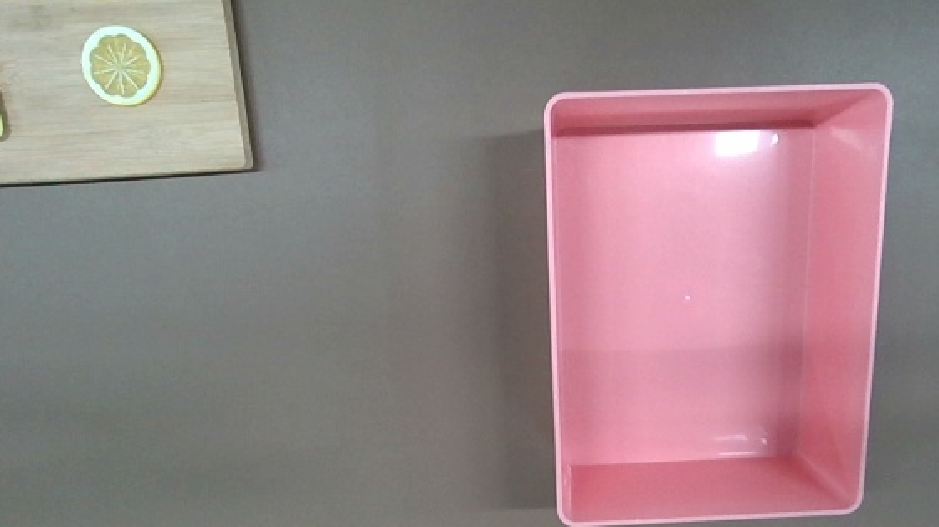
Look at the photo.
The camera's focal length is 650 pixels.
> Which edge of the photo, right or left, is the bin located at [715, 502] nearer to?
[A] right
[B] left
A
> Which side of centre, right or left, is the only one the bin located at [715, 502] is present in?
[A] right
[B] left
A
